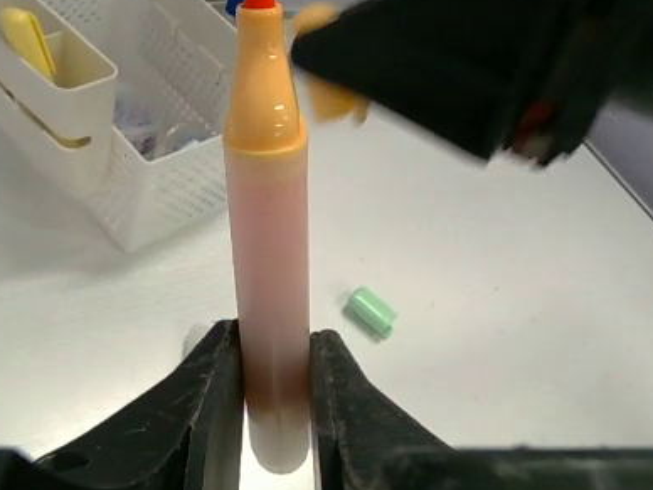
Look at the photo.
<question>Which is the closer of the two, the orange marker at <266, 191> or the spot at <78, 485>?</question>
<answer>the spot at <78, 485></answer>
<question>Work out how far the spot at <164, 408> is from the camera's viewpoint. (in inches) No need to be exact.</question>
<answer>4 in</answer>
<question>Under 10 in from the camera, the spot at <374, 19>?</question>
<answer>yes</answer>
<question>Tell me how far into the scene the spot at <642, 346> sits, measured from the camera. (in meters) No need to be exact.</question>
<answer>0.66 m</answer>
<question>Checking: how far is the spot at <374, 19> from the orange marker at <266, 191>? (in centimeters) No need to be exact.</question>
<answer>13 cm</answer>
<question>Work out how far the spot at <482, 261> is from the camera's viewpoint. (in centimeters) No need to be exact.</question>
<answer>65 cm</answer>
